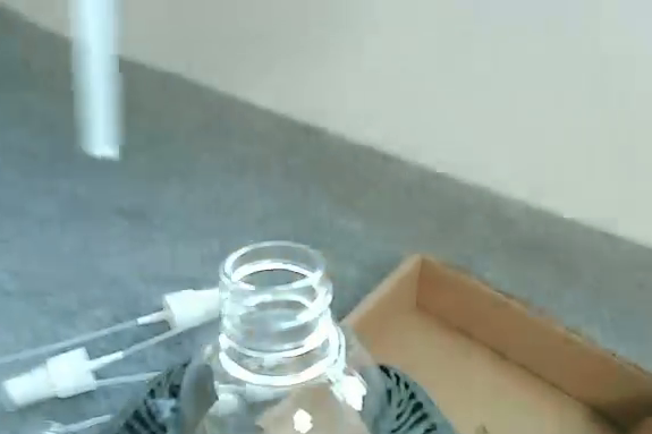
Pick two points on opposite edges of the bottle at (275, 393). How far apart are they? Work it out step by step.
True size ≈ 4.2 cm
Endpoints: (181, 393), (383, 393)
Apparent size = 383 - 181 = 202 px
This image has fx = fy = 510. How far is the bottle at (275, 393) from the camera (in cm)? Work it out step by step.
Distance from the camera = focal length × true size / apparent size = 510 × 4.2 / 202 = 10.6 cm
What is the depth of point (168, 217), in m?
0.374
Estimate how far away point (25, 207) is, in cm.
36.6
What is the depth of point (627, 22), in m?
0.339
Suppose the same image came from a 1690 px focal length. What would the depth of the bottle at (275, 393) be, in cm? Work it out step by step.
Distance from the camera = focal length × true size / apparent size = 1690 × 4.2 / 202 = 35.1 cm
